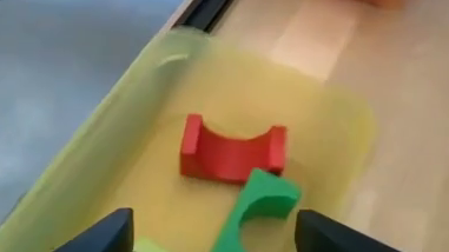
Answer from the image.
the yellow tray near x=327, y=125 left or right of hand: Right.
